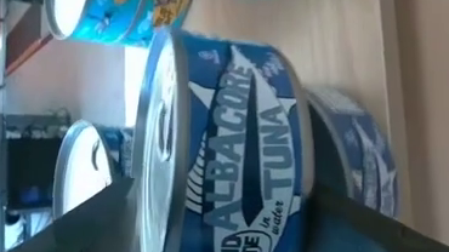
Compute the distance from the fingertips to the albacore tuna tin @ x=219, y=179. (in centimetres) Answer in a sentence.
The albacore tuna tin @ x=219, y=179 is located 2.7 centimetres from the end effector's fingertips.
